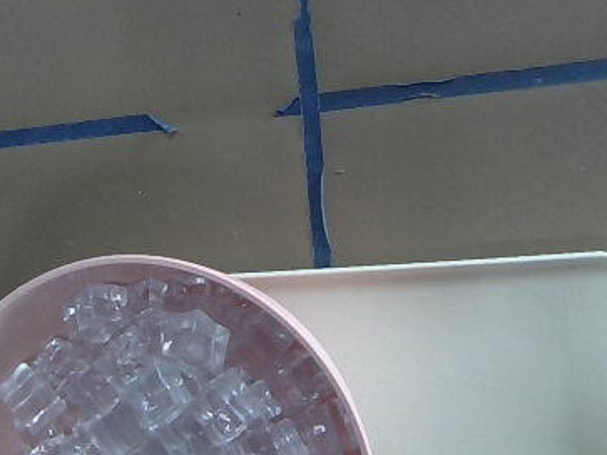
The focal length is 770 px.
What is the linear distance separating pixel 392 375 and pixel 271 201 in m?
0.109

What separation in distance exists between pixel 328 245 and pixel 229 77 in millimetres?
105

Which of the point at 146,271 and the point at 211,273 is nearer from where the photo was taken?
the point at 211,273

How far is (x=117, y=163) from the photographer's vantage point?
0.431 metres

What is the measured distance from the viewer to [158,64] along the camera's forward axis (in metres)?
0.422

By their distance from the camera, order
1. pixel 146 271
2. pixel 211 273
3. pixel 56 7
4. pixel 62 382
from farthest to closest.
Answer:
1. pixel 56 7
2. pixel 62 382
3. pixel 146 271
4. pixel 211 273

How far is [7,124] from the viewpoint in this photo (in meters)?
0.442

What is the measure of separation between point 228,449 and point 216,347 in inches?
1.79

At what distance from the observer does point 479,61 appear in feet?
1.281

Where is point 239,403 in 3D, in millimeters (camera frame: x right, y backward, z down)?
(-29, -357, 79)

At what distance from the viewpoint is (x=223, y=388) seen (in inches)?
14.17

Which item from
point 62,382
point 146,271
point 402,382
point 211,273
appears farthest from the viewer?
point 402,382

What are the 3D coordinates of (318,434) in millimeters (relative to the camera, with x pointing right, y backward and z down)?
(7, -357, 92)

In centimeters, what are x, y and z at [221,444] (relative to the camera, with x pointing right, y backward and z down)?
(-3.7, -35.9, 9.8)

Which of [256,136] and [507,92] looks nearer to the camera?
[507,92]

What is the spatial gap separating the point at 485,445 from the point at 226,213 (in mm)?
177

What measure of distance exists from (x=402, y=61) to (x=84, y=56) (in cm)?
17.9

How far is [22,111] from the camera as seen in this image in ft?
1.442

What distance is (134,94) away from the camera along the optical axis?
1.397ft

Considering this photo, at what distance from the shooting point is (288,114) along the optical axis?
0.410 metres

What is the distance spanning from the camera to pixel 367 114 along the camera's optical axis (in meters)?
0.403

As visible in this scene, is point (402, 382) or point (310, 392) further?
point (402, 382)

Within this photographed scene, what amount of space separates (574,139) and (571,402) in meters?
0.128
